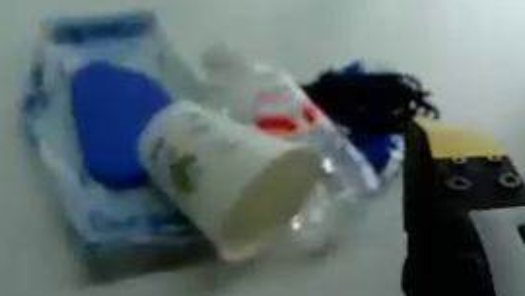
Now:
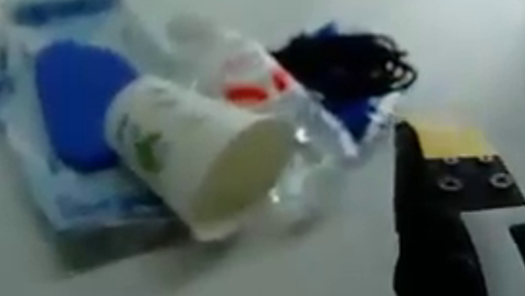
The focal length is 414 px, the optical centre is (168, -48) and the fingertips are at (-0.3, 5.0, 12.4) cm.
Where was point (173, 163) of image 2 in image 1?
[205, 186]
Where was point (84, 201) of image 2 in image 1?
[114, 218]
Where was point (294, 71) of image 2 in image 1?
[323, 105]
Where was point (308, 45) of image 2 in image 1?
[336, 82]
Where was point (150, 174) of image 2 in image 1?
[182, 195]
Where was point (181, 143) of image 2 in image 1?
[215, 166]
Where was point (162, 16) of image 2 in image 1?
[196, 45]
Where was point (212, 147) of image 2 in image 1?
[246, 172]
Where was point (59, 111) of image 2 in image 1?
[92, 130]
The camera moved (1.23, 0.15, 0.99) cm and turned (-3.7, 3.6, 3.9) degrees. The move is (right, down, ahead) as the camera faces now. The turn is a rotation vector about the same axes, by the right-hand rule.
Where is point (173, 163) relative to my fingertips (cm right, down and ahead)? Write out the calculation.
Match in image 1: (205, 186)
Lens distortion: too large to triangulate
Depth: about 17.0 cm
Right of the camera: about 0.2 cm
Down from the camera: about 9.6 cm
Offset = (right, down, depth) - fingertips = (0.2, 9.6, 17.0) - (-0.3, 5.0, 12.4) = (0.5, 4.6, 4.6) cm
Between the fingers? no
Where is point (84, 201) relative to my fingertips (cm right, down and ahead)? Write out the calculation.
Match in image 1: (114, 218)
Lens distortion: too large to triangulate
Depth: about 18.8 cm
Right of the camera: about -4.5 cm
Down from the camera: about 13.2 cm
Offset = (right, down, depth) - fingertips = (-4.5, 13.2, 18.8) - (-0.3, 5.0, 12.4) = (-4.2, 8.2, 6.4) cm
Between the fingers? no
